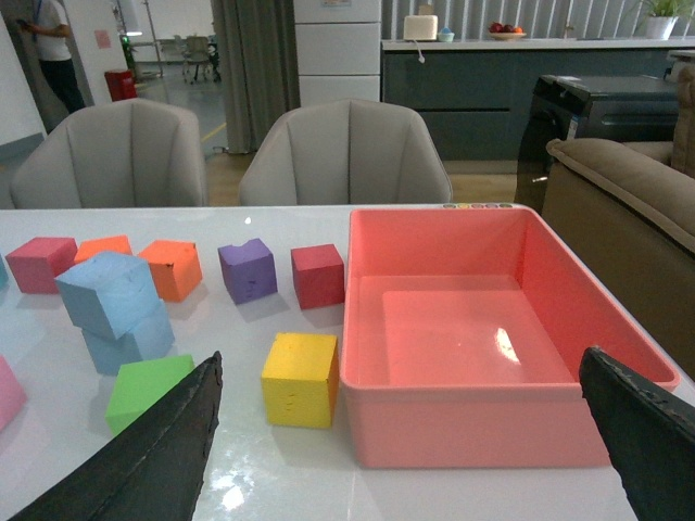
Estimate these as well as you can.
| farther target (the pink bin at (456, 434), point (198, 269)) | point (198, 269) |
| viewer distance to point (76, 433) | 406mm |
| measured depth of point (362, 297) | 590mm |
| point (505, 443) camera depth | 341mm |
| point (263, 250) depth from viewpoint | 582mm |
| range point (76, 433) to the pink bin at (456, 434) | 351mm |
